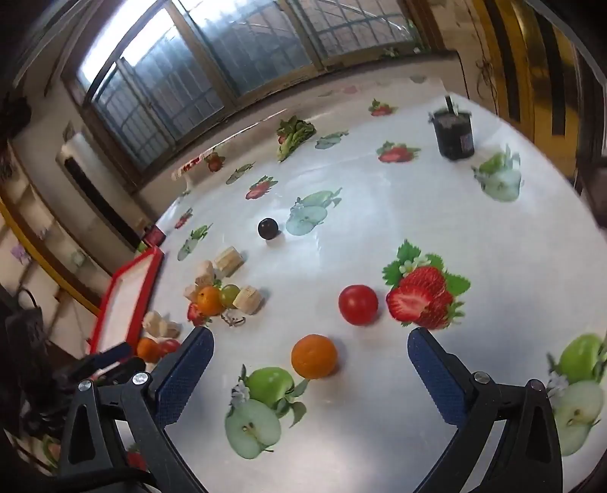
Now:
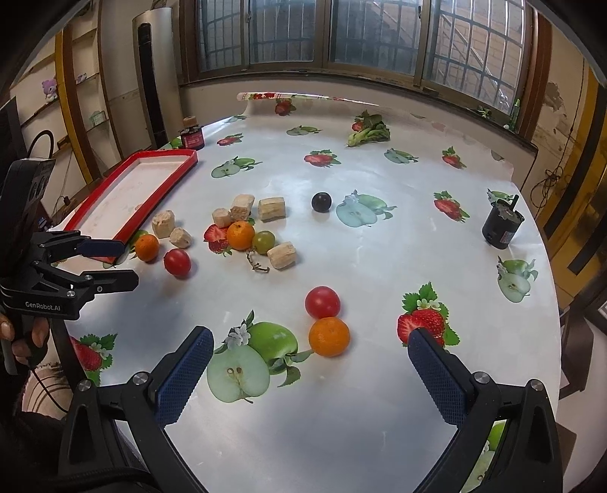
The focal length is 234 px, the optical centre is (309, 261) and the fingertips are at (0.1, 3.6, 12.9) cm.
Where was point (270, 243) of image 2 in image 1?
[234, 294]
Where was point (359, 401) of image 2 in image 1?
[377, 407]
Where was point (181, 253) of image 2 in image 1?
[171, 343]
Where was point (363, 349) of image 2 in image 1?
[360, 351]
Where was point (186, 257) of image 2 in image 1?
[177, 344]
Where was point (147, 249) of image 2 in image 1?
[147, 352]
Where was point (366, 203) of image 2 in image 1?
[312, 203]
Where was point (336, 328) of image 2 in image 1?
[313, 346]
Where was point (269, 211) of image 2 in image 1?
[226, 265]
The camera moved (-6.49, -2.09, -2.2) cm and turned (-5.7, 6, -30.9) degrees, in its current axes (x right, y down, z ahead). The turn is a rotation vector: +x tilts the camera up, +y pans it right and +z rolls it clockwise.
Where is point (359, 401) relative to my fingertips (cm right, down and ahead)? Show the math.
Match in image 1: (377, 407)
Lens distortion: too large to triangulate
Depth by eye: about 16.8 cm
Right of the camera: about 4.2 cm
Down from the camera: about 11.8 cm
Offset = (right, down, depth) - fingertips = (4.2, 11.8, 16.8) - (0.1, 3.6, 12.9) = (4.1, 8.2, 3.9) cm
Between the fingers? no
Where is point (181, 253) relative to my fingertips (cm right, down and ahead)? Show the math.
Match in image 1: (171, 343)
Lens distortion: too large to triangulate
Depth by eye: about 23.6 cm
Right of the camera: about -14.5 cm
Down from the camera: about -0.8 cm
Offset = (right, down, depth) - fingertips = (-14.5, -0.8, 23.6) - (0.1, 3.6, 12.9) = (-14.6, -4.4, 10.7) cm
Between the fingers? no
